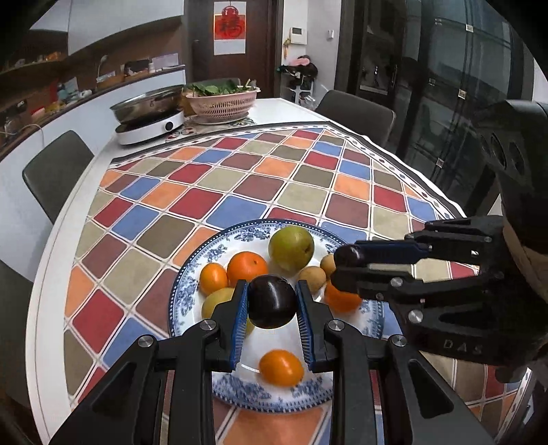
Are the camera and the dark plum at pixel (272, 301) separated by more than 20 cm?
no

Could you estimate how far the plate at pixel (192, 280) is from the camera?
21.0 cm

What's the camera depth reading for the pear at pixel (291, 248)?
20.6 cm

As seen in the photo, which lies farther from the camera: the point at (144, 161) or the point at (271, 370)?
the point at (144, 161)

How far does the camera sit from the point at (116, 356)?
14.7 cm

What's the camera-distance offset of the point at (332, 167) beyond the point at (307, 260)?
19.6 cm

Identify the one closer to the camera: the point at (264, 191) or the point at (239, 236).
the point at (239, 236)

